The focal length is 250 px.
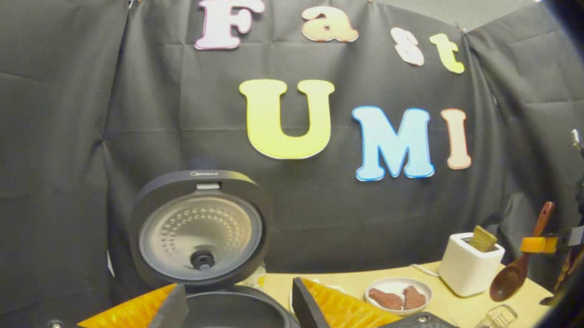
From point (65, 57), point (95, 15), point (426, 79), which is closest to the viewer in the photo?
point (65, 57)

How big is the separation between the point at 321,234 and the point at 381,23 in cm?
116.2

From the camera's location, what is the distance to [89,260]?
1.882 ft

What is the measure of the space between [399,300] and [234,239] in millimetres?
509

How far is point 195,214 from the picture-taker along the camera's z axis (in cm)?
34.2

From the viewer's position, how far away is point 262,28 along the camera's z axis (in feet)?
2.986

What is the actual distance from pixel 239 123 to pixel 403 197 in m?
0.719

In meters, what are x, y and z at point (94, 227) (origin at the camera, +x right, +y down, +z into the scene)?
(-0.682, 0.271, 0.633)

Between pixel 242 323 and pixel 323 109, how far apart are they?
783 millimetres

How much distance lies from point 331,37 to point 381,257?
1068 millimetres

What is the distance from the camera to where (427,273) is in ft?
2.285

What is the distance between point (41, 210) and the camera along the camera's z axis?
419 mm

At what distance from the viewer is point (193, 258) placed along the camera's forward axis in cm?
37.0

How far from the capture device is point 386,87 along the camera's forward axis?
37.45 inches

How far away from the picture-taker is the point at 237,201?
1.173 ft

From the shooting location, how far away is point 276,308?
13.66 inches

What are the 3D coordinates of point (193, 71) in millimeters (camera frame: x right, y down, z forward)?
(-367, -413, 835)

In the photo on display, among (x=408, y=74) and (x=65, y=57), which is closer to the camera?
(x=65, y=57)

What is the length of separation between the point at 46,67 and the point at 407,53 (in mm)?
1498

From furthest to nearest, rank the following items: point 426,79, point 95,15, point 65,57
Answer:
point 426,79
point 95,15
point 65,57

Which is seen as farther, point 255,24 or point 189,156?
point 255,24

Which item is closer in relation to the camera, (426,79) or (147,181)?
(147,181)

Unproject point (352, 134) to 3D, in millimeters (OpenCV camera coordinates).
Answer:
(232, -124, 904)
